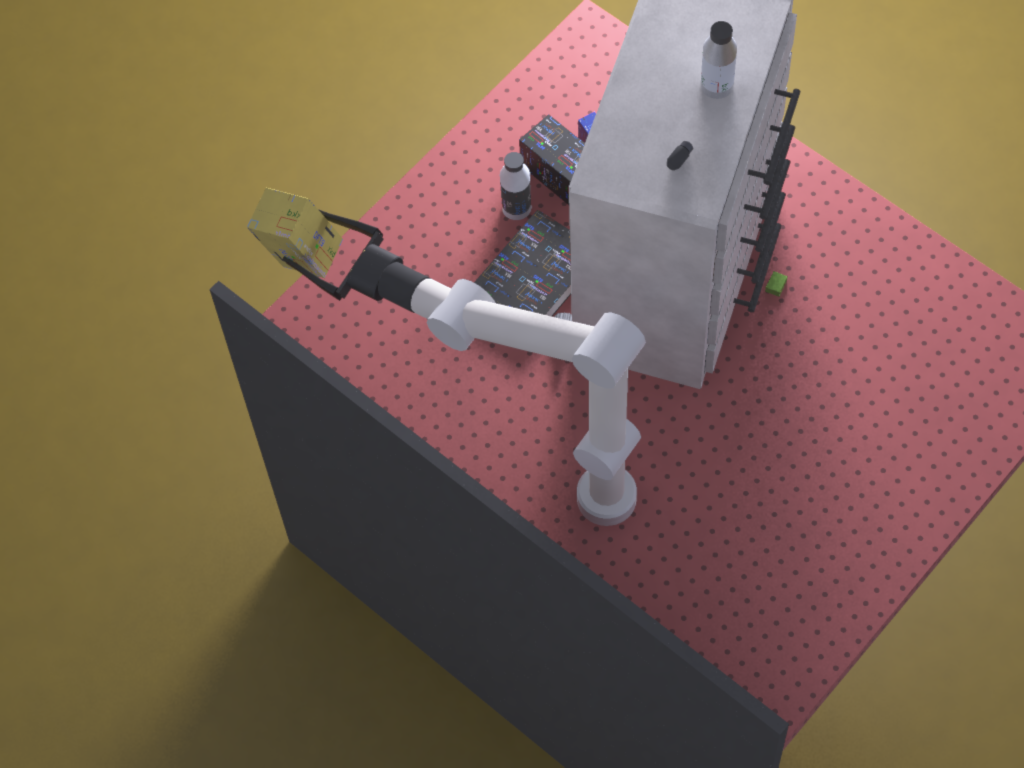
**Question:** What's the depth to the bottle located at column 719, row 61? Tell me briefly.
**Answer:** Close to 2.98 m.

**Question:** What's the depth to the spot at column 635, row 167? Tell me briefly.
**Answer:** Close to 3.01 m.

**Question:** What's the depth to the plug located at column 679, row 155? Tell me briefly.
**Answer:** Close to 2.99 m.

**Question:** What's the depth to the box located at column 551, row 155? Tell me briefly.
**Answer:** Close to 3.49 m.

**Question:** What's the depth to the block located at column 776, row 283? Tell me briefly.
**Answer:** Close to 3.44 m.

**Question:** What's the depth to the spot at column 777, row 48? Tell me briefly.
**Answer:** Close to 3.11 m.

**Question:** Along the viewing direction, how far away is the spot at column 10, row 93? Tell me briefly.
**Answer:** Roughly 4.64 m from the viewpoint.

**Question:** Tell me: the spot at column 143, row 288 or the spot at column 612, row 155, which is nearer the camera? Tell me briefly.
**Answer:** It's the spot at column 612, row 155.

